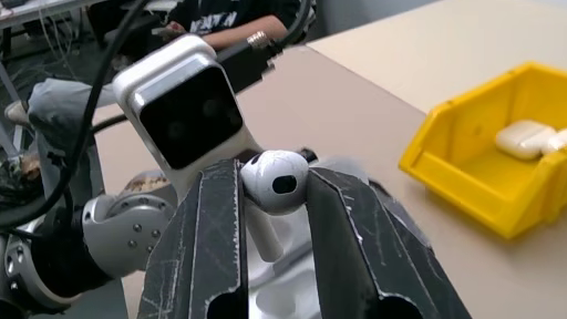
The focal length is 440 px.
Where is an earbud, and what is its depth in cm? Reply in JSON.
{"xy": [274, 177], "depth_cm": 9.7}
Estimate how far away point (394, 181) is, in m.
0.429
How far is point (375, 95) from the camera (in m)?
0.584
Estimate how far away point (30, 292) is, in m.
0.280
